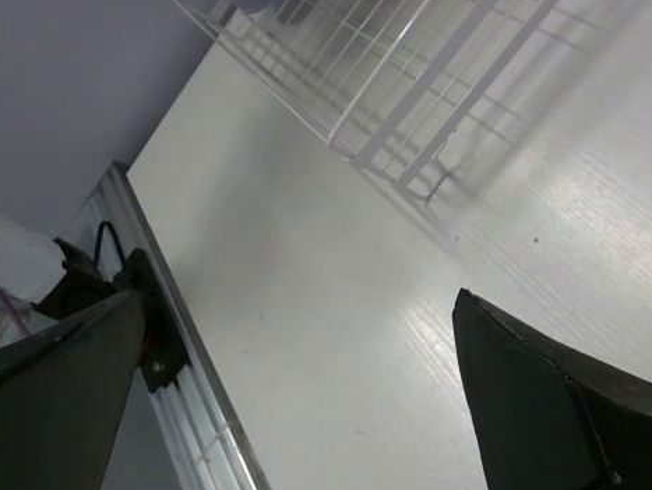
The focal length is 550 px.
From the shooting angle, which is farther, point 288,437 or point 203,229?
point 203,229

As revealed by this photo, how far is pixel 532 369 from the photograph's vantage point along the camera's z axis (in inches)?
3.76

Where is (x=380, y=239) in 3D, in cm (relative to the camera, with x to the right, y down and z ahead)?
(4.9, -0.5, 49.8)

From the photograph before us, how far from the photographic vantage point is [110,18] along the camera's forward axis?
2.370ft

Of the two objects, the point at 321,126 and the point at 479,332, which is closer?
the point at 479,332

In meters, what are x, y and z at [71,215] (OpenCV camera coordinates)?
(-0.416, -0.048, 0.885)

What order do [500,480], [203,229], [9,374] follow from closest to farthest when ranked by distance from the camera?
1. [9,374]
2. [500,480]
3. [203,229]

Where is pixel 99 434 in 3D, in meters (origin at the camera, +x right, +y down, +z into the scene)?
(-0.050, 0.042, 0.120)

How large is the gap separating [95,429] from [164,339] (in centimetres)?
54.7

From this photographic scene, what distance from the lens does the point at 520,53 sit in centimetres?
45.7

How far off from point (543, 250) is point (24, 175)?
2.406 feet

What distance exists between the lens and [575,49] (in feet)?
1.398

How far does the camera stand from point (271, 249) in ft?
1.922

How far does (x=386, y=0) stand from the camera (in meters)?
0.574

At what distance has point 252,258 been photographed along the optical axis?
602mm

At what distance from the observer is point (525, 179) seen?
42.5cm

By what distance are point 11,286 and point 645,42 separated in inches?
23.40

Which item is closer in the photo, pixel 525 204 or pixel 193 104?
pixel 525 204

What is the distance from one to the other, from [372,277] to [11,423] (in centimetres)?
41.7

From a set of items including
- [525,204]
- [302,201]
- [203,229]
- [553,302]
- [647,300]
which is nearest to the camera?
[647,300]

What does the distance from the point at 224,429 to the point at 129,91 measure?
1.685 feet

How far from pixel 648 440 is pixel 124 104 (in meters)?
0.849

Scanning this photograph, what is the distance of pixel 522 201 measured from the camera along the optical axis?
42.2 centimetres
